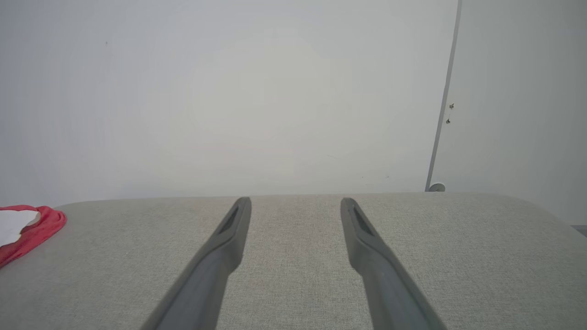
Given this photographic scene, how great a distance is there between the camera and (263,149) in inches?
22.96

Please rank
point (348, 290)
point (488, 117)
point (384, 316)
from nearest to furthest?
point (384, 316), point (348, 290), point (488, 117)

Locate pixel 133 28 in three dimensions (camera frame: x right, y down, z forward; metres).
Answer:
(-0.355, -0.303, 0.492)

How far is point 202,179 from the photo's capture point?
0.636 meters

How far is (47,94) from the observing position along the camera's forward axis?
22.63 inches

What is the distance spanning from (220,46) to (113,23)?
0.816ft

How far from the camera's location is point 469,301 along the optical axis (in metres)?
0.219

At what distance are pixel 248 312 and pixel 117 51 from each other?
0.619 m

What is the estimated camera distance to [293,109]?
1.759 feet

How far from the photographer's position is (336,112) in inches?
20.90

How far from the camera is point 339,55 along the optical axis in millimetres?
482

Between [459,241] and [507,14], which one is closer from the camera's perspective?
[459,241]

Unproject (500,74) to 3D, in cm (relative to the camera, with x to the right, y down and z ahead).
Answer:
(47.8, -20.7, 50.9)

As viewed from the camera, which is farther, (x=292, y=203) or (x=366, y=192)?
(x=366, y=192)

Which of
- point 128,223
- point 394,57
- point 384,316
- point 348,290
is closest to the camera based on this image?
point 384,316

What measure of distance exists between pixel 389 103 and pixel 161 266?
0.520m

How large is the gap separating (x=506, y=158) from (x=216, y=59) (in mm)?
772

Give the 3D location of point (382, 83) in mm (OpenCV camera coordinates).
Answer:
(195, -177, 496)

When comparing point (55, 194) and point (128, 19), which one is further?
point (55, 194)

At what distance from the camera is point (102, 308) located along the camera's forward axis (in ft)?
0.811

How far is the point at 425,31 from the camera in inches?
17.68

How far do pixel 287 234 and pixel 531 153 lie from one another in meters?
0.691

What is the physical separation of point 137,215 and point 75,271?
138 millimetres
